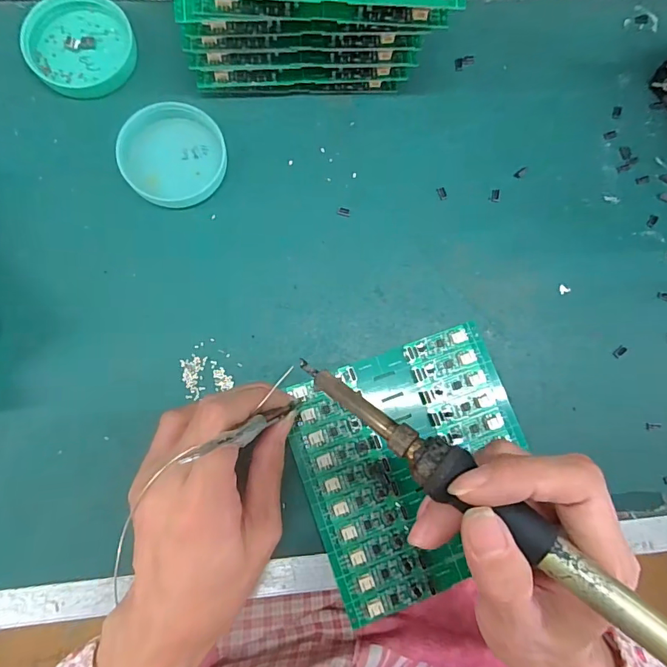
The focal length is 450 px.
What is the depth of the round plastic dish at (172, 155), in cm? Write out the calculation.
Endpoints: (115, 155), (227, 155)
True size ~ 7.1 cm
Apparent size = 227 - 115 = 112 px
Depth = focal length * true size / apparent size = 450 * 7.1 / 112 = 28.5 cm
